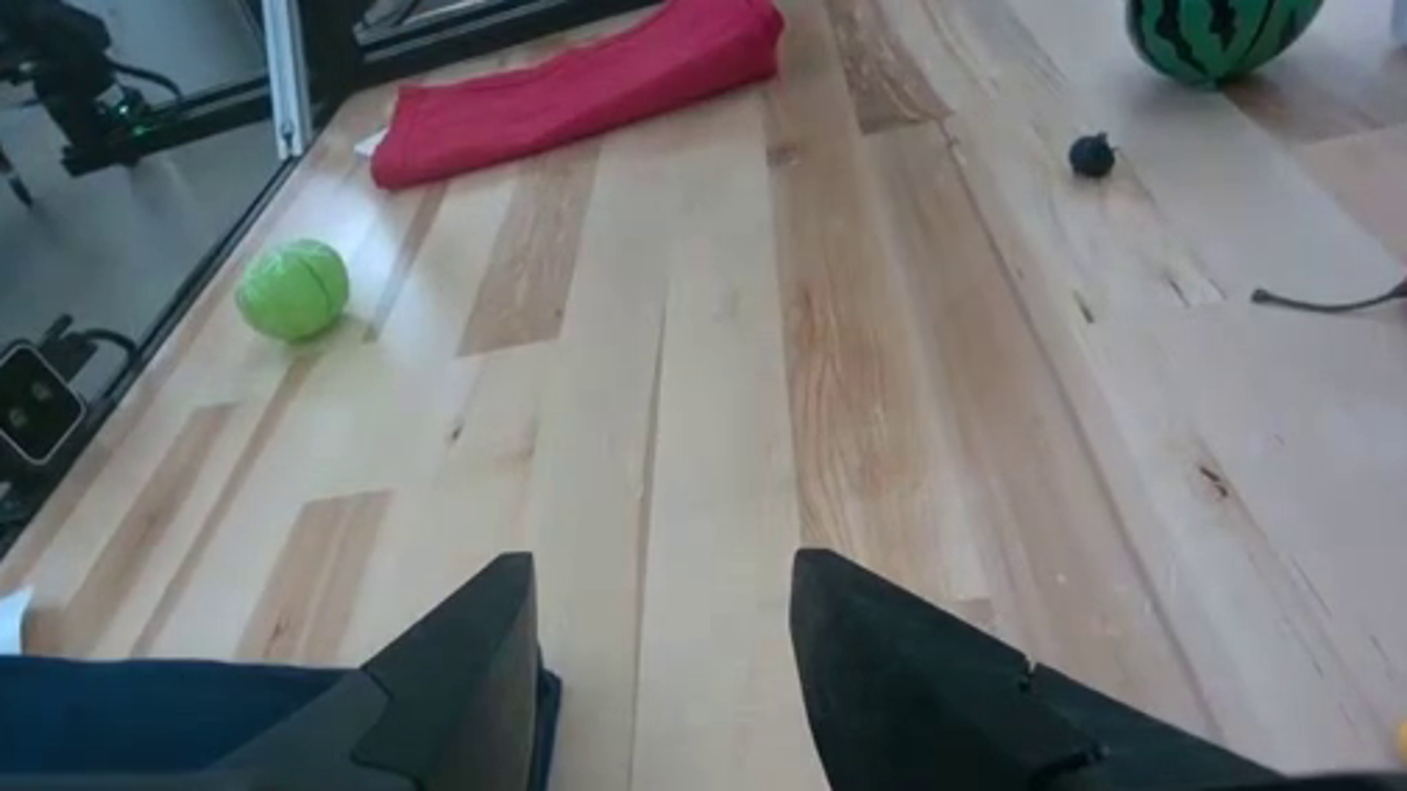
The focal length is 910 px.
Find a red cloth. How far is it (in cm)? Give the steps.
Location: (480, 121)
Edge pixels: (382, 140), (776, 9)
Apparent size = √((776 - 382)² + (140 - 9)²) = 415 px
True size ≈ 24.0 cm
Distance from the camera = focal length × true size / apparent size = 910 × 24.0 / 415 = 52.6 cm
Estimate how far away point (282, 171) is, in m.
0.63
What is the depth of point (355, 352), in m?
0.40
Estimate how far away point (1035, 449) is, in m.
0.25
